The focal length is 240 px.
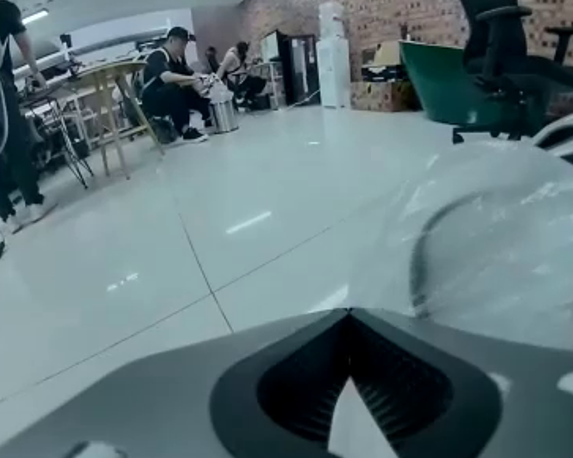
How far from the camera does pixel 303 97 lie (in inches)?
124.55

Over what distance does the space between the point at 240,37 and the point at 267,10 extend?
4.319ft

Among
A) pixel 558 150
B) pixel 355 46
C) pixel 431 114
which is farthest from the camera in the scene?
pixel 355 46

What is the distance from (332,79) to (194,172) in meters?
2.08

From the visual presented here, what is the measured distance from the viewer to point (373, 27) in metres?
1.99

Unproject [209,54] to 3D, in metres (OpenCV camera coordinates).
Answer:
(-1.311, -2.564, 3.118)

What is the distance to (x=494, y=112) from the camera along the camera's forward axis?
1.08 meters

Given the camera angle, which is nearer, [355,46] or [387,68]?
[387,68]

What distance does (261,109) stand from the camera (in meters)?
3.54

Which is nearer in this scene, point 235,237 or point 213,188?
point 235,237

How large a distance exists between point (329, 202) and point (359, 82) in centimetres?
209.8

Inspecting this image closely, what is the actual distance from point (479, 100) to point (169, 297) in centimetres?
192.4

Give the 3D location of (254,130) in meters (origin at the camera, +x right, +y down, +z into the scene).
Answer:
(-0.309, -0.873, 2.069)

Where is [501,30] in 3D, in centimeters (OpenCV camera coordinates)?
(73.8, -72.1, 45.3)

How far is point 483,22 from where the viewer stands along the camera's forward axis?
52.7 cm

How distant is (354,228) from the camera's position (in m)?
0.60

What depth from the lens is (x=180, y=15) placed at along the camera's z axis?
12.408 feet

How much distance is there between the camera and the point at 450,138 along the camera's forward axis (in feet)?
3.63

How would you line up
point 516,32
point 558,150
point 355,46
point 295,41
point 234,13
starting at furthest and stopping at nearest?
point 234,13 > point 295,41 > point 355,46 > point 516,32 > point 558,150

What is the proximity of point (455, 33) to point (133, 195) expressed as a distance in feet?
8.88

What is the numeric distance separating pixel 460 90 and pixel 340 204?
139.2 centimetres

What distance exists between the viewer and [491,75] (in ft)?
1.90
